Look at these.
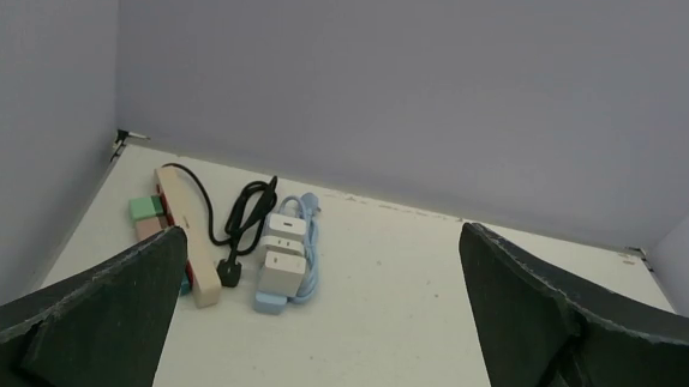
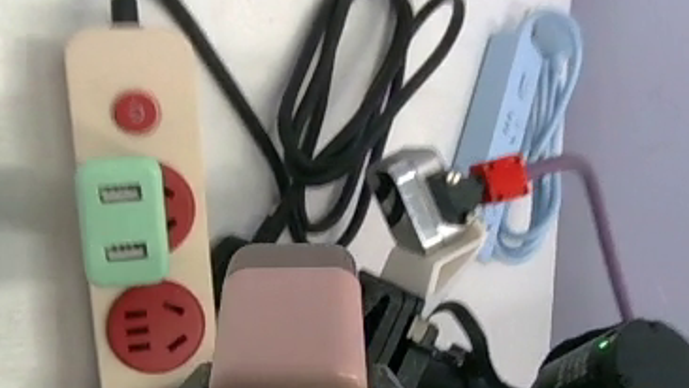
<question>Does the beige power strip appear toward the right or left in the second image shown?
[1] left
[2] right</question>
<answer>[1] left</answer>
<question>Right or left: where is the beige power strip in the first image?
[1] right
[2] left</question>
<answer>[2] left</answer>
